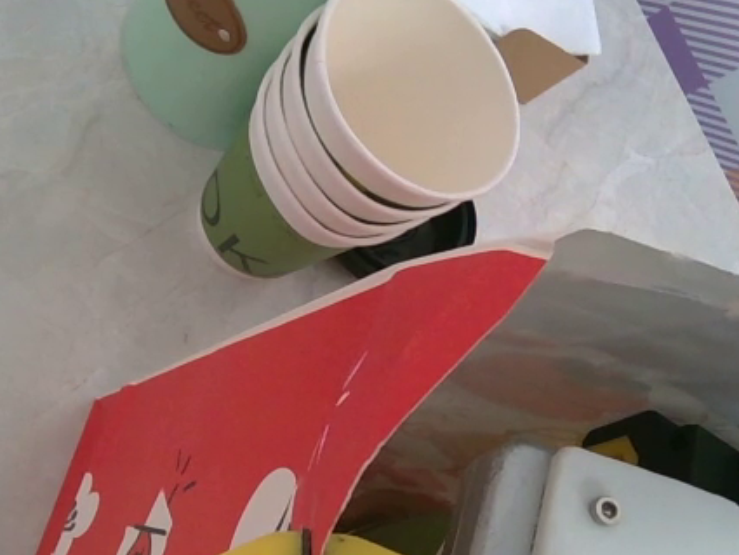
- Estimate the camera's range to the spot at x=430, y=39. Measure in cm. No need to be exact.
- 28 centimetres
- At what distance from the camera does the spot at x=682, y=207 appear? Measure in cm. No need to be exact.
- 61 centimetres
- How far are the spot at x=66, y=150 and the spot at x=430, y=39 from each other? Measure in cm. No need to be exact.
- 18 centimetres
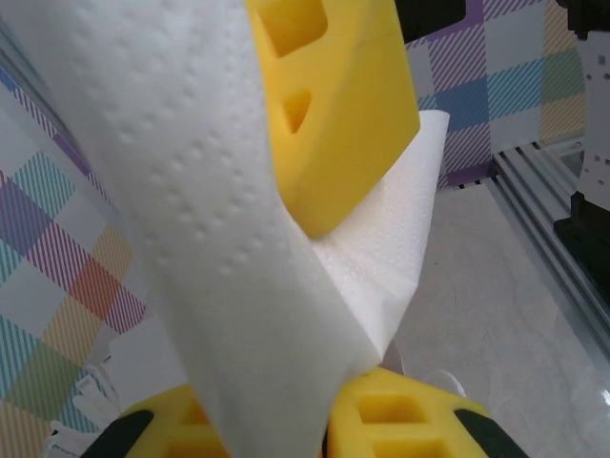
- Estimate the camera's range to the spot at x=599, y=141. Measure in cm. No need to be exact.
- 34 centimetres
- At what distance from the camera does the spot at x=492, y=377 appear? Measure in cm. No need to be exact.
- 45 centimetres
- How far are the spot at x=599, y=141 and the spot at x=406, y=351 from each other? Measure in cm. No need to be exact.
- 33 centimetres
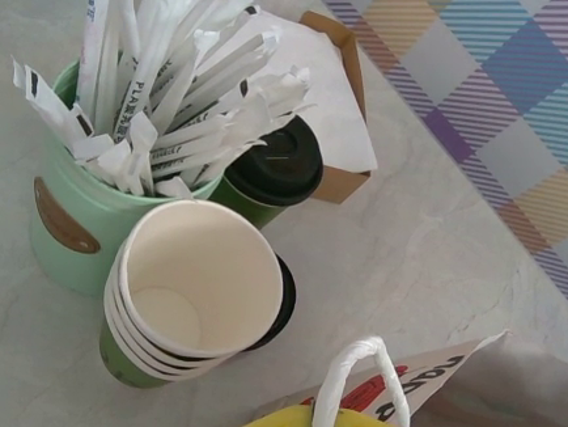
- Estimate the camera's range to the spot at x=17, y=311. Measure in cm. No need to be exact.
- 37 centimetres
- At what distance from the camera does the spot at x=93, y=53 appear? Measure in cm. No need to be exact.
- 29 centimetres
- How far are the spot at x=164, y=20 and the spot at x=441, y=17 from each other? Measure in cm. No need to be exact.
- 53 centimetres
